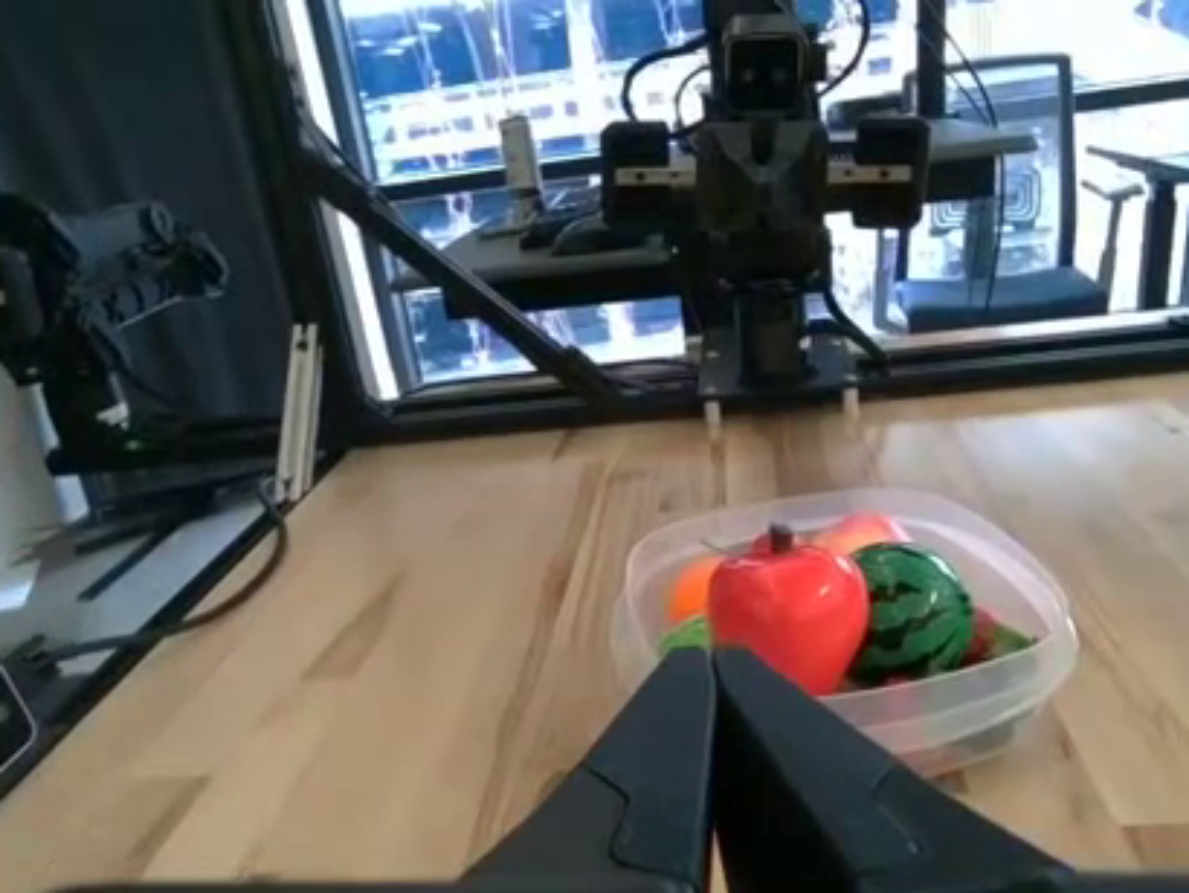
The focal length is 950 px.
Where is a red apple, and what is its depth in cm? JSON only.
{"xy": [790, 592], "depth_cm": 32.4}
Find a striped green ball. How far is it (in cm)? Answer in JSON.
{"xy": [917, 639], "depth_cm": 34.5}
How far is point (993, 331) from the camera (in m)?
0.857
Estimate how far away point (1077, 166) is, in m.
2.965
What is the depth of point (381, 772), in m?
0.392
